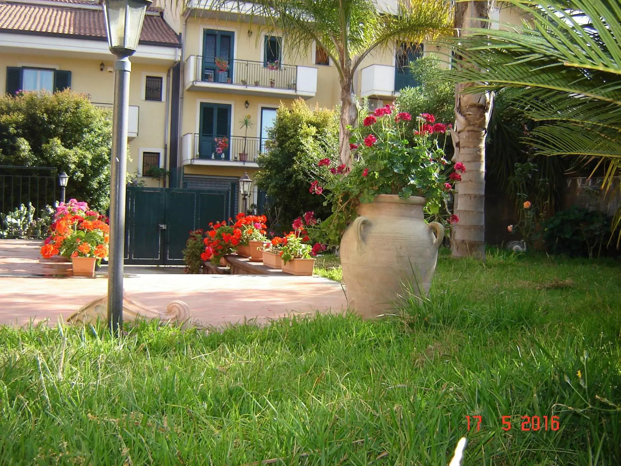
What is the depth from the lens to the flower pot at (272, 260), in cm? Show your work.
Edge pixels: (262, 259), (281, 259)
Real size across the view ≈ 28.8 cm
Size in the image = 281 − 262 = 19 px
Focal length ≈ 610 px
Depth = focal length × real size / size in the image = 610 × 28.8 / 19 = 924.6 cm
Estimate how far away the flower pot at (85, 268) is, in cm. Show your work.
Edge pixels: (72, 266), (95, 266)
Real size across the view ≈ 29.1 cm
Size in the image = 95 − 72 = 23 px
Depth = focal length × real size / size in the image = 610 × 29.1 / 23 = 771.8 cm
